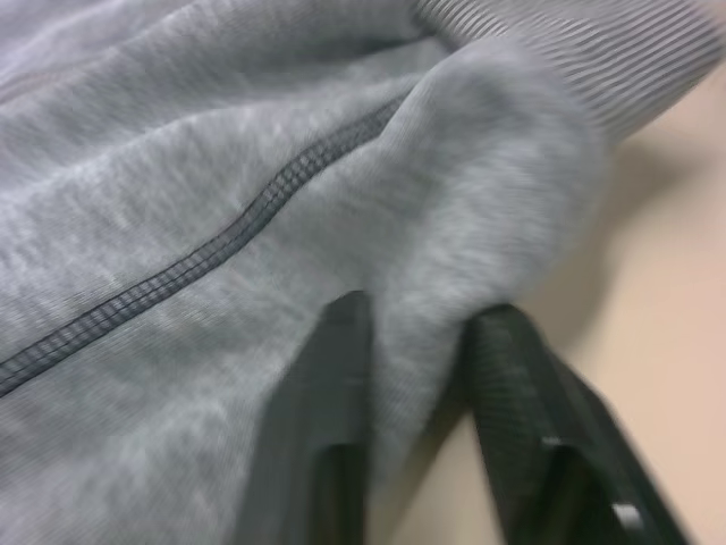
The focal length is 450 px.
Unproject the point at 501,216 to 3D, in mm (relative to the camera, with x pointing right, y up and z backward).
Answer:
(26, 11, -85)

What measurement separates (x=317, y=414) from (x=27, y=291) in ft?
0.225

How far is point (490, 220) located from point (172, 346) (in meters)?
0.067

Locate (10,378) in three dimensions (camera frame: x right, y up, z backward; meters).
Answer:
(-0.068, -0.020, -0.085)

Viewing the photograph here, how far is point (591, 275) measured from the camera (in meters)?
0.094

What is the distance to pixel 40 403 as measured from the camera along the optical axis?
85mm

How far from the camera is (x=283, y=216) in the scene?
100mm

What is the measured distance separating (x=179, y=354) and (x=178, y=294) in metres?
0.013

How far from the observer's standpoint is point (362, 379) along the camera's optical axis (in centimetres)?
6.7

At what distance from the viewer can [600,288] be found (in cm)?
9.3

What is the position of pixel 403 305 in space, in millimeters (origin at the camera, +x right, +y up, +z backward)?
(7, -6, -83)

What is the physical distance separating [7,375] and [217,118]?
0.067 m

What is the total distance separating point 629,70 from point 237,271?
0.306 ft

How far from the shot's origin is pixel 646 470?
0.203ft

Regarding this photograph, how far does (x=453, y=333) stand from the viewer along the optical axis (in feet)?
0.265

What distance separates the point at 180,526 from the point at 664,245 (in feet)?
0.370

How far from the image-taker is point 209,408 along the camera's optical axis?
0.084 metres

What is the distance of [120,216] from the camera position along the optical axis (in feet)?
0.316
